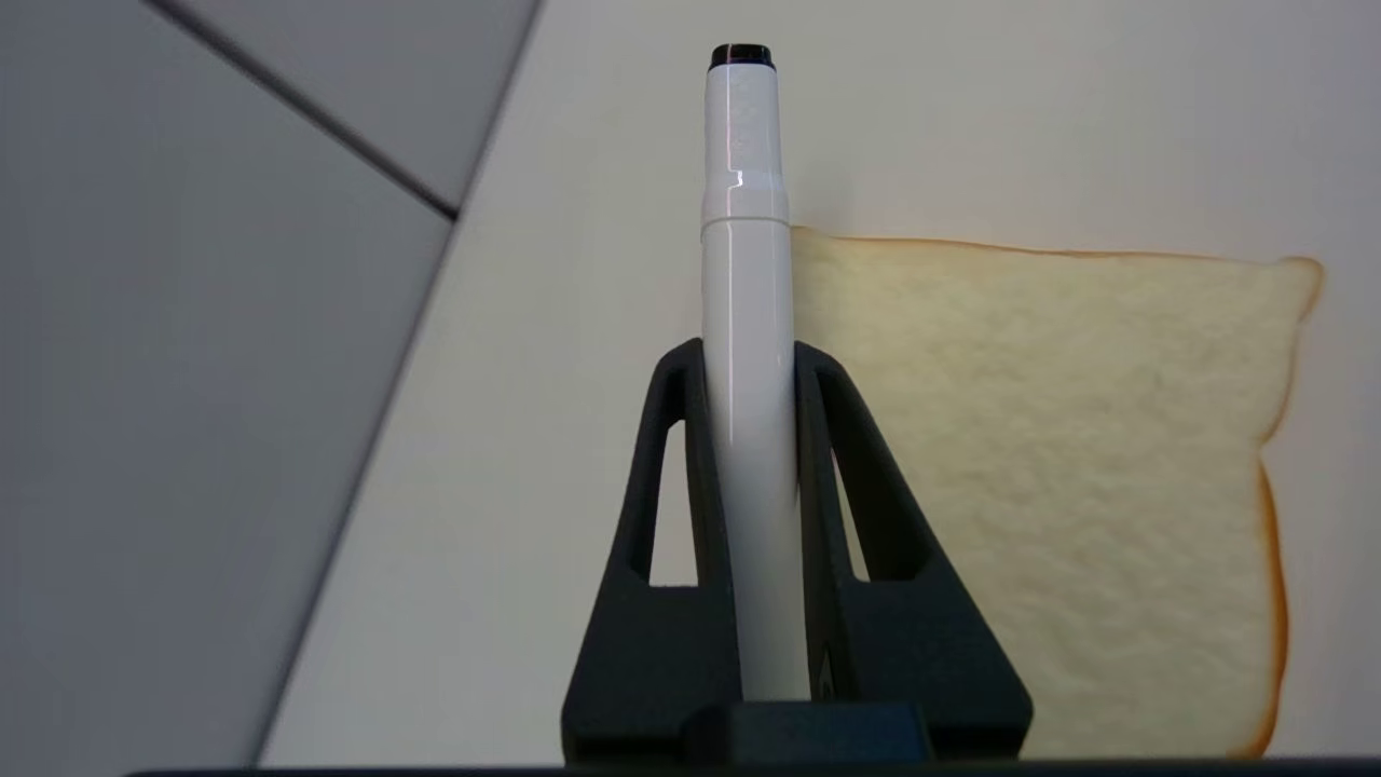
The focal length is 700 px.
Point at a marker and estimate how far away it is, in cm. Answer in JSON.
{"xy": [746, 378], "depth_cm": 12.1}
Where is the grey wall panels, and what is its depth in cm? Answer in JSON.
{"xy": [163, 378], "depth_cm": 17.1}
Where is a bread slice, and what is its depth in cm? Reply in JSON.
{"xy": [1057, 487], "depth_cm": 14.0}
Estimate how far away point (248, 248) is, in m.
0.181
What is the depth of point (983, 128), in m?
0.185
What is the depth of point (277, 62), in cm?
17.6
